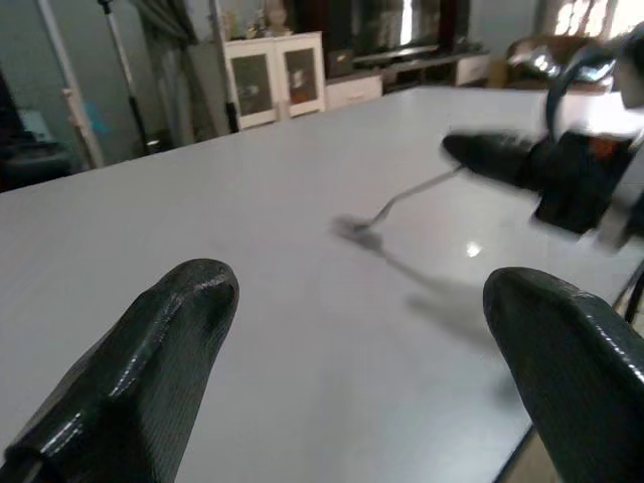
* **point-to-point distance the point at x=482, y=441–the point at x=555, y=285 (cm):** 13.8
* **spatial distance the point at x=530, y=181 to the point at x=602, y=385 (cm):** 20.2
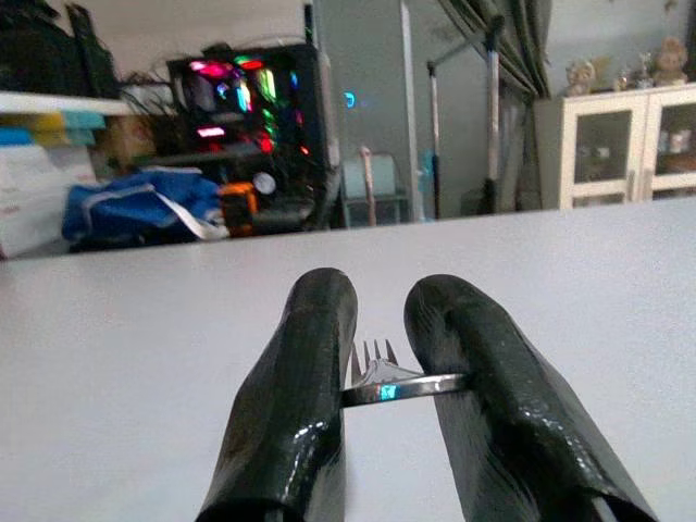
* **point-to-point distance the point at x=158, y=171–the point at x=78, y=96 (cm):** 41.3
* **spatial distance the point at x=331, y=344 to the point at x=54, y=67 (cm):** 124.7
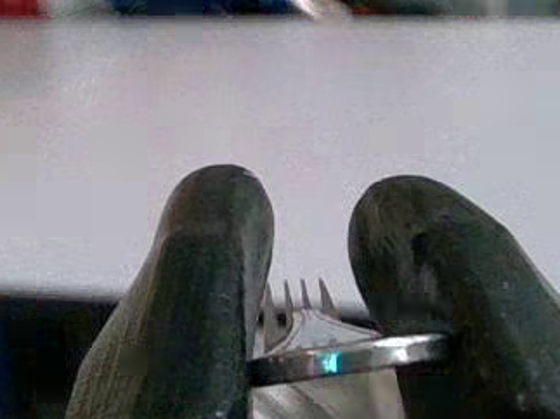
* **point-to-point distance the point at x=375, y=14–the point at x=536, y=272 (cm):** 97.7
* **spatial distance the point at x=359, y=274 to the point at x=221, y=347 (cm):** 4.0
